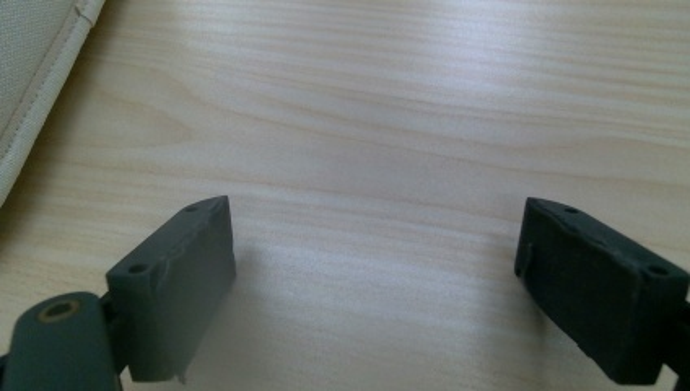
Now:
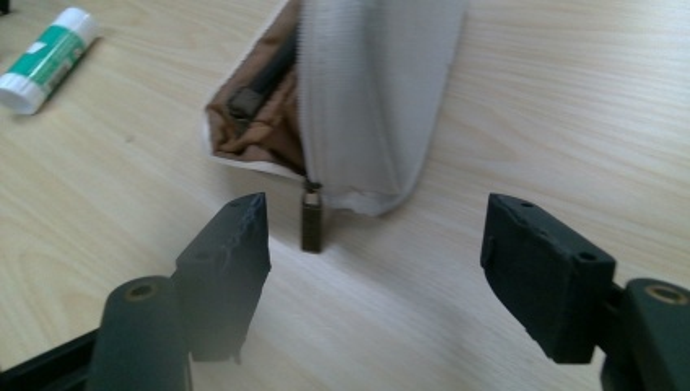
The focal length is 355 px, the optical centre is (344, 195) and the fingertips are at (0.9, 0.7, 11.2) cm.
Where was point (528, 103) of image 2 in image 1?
[217, 57]
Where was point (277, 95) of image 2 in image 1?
out of view
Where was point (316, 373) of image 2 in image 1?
out of view
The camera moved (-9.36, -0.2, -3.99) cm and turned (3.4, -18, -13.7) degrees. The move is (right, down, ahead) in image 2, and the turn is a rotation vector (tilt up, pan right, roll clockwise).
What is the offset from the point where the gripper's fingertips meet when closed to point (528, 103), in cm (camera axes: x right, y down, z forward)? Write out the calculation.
Same point in image 1: (217, 57)
Lens distortion: small
With the camera's turn undone = (217, 57) rotated by (-3.4, 18, 13.7) degrees = (365, 75)
Parallax in x = 365 - 528 = -163 px
Pixels from centre = 365 - 344 = 21 px
Depth = (focal length * move right - pixels from centre * move ahead) / parallax = (355 * (-9.36) - 21 * (-3.99)) / (-163) = (-3322.8 - (-83.79)) / (-163) = -3239.01 / (-163) = 19.9 cm
Right of the camera = (x - centre x) * depth / focal length = (528 - 344) * 19.9 / 355 = 10.3 cm
Down from the camera = (y - centre y) * depth / focal length = (103 - 195) * 19.9 / 355 = -5.2 cm
From the fingertips = (right, down, depth) - fingertips = (10.3, -5.2, 19.9) - (0.9, 0.7, 11.2) = (9.4, -5.9, 8.7) cm
Between the fingers? no
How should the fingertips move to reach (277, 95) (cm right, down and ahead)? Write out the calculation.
Same point in image 1: out of view, so can't triangulate
Estimated depth ≈ 16.5 cm
Right of the camera = (x - centre x) * depth / focal length = (277 - 344) * 16.5 / 355 = -3.1 cm
Down from the camera = (y - centre y) * depth / focal length = (95 - 195) * 16.5 / 355 = -4.6 cm
From the fingertips = (right, down, depth) - fingertips = (-3.1, -4.6, 16.5) - (0.9, 0.7, 11.2) = (-4.0, -5.3, 5.3) cm
Between the fingers? no
